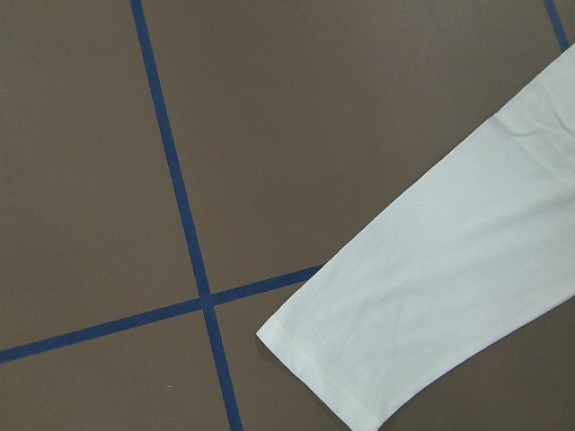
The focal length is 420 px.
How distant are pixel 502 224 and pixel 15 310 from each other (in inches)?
16.89

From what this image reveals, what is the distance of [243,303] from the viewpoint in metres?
0.358

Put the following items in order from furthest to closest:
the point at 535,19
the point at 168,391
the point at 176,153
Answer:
the point at 535,19 > the point at 176,153 > the point at 168,391

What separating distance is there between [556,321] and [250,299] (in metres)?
0.274

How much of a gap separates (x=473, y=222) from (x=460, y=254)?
0.033 meters

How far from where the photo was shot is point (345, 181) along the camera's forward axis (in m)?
0.378

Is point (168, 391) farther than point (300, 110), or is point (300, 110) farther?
point (300, 110)

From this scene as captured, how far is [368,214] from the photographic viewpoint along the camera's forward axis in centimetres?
37.6

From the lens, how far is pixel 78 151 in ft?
1.200

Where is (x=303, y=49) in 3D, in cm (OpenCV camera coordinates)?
(1.4, -15.8, 39.3)

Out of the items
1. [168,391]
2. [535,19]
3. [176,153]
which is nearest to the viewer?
[168,391]

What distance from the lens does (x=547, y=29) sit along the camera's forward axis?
41.2 centimetres

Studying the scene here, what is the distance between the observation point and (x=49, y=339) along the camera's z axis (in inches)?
13.54

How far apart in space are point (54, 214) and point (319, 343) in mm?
252

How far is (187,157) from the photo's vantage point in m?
0.372

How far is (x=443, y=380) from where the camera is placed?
1.181ft

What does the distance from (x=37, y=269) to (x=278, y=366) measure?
21.8 centimetres

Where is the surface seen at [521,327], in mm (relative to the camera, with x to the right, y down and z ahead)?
(207, 97, 370)

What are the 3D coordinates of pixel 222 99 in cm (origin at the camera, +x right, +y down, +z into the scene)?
(-6.0, -10.8, 38.1)

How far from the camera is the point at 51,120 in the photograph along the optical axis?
0.368 meters

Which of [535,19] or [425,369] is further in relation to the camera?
[535,19]

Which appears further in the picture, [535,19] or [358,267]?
[535,19]

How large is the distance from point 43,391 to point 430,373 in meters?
0.322
